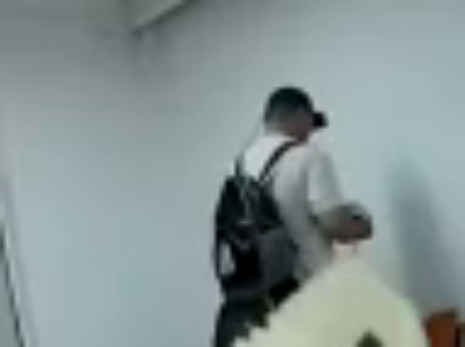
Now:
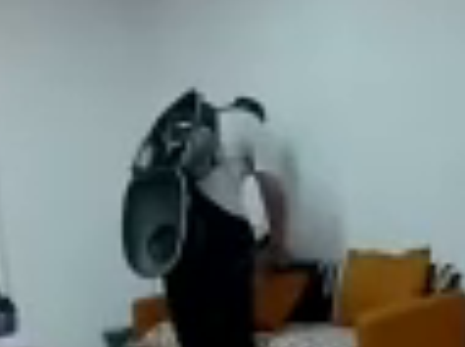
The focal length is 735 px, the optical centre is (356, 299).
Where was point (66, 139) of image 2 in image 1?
[87, 224]
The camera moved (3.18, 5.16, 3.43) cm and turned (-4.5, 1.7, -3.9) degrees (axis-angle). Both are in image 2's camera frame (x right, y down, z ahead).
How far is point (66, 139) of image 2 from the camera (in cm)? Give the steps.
Match in image 1: (87, 224)
Lens distortion: too large to triangulate
Depth by eye ≈ 428.8 cm
